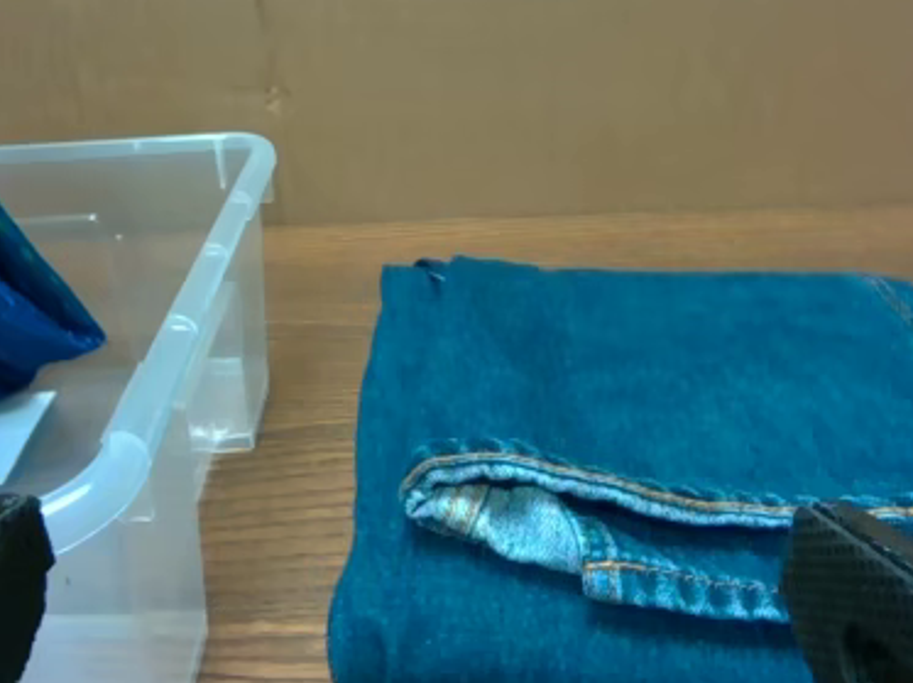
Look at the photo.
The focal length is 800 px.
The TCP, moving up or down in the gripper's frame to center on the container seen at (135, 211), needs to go 8 centimeters down.
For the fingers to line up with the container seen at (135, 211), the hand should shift 15 centimeters left.
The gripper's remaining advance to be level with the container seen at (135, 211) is 32 centimeters.
